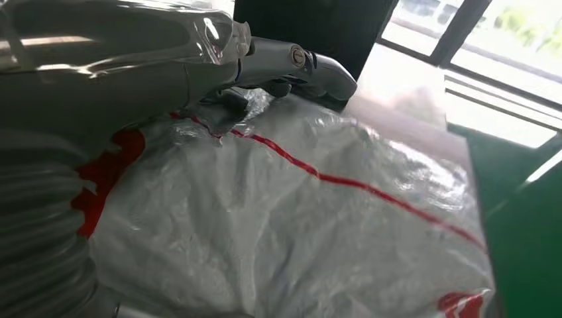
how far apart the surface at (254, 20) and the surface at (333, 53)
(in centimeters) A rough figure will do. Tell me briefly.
Straight line: 8 cm.
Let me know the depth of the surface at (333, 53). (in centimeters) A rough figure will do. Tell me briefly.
About 27 cm from the camera.
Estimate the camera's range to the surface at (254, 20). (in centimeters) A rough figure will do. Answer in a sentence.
Its depth is about 27 cm.
